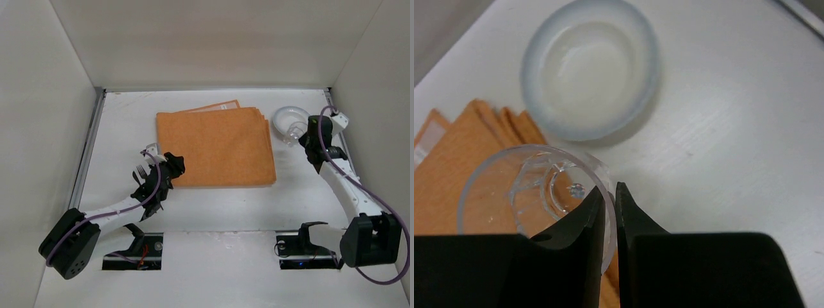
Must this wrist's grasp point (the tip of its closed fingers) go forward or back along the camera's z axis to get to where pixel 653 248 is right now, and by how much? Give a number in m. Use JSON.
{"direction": "back", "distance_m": 0.117}

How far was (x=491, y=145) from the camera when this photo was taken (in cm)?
35.7

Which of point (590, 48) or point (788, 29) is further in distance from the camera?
point (590, 48)

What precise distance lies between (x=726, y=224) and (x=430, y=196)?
1.405 ft

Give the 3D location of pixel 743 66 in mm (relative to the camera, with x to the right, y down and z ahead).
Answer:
(140, -101, 285)

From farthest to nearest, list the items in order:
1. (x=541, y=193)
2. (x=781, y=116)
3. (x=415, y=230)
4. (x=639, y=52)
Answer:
(x=415, y=230) → (x=639, y=52) → (x=781, y=116) → (x=541, y=193)

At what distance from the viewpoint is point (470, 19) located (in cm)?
41.0

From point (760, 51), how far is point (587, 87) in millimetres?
208

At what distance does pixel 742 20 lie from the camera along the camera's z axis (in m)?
0.29

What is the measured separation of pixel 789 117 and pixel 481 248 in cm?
31.2

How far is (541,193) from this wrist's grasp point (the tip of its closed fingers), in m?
0.11

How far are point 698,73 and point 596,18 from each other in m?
0.15

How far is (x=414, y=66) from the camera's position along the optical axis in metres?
0.42

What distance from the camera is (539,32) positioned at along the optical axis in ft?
1.10

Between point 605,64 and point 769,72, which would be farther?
point 605,64

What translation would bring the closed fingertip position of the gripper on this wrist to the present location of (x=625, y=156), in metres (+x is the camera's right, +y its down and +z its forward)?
(0.012, -0.019, 0.167)

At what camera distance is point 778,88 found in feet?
0.90

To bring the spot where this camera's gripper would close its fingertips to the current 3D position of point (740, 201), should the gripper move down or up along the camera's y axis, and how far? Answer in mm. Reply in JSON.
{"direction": "down", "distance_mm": 30}

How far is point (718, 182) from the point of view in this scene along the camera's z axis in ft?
0.92

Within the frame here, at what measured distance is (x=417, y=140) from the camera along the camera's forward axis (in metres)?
0.42

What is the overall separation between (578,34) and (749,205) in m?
0.29

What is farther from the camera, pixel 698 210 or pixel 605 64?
pixel 605 64

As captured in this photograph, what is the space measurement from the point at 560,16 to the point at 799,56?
11.28 inches

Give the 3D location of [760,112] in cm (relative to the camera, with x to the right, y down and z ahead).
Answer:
(15.4, -4.8, 27.5)

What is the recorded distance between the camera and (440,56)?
427 mm

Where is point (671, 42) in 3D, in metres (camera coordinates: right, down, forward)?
(0.064, -0.140, 0.312)

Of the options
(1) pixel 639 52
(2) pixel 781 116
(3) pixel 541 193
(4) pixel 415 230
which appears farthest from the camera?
(4) pixel 415 230
